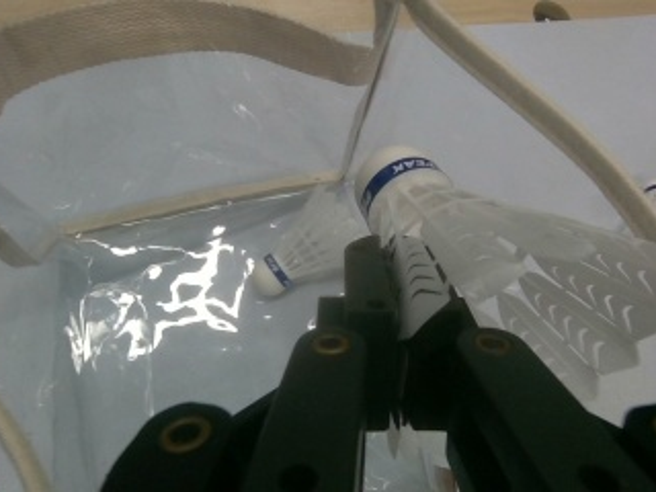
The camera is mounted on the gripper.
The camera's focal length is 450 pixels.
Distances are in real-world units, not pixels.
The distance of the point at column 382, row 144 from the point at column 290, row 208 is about 3.8 inches.
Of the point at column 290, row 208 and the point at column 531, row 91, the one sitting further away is the point at column 290, row 208.
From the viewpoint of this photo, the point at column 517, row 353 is 2.6 inches away.
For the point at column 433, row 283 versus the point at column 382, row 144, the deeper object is the point at column 382, row 144.
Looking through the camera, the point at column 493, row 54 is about 5.6 inches away.
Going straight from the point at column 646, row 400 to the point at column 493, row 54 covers 14.0 inches.
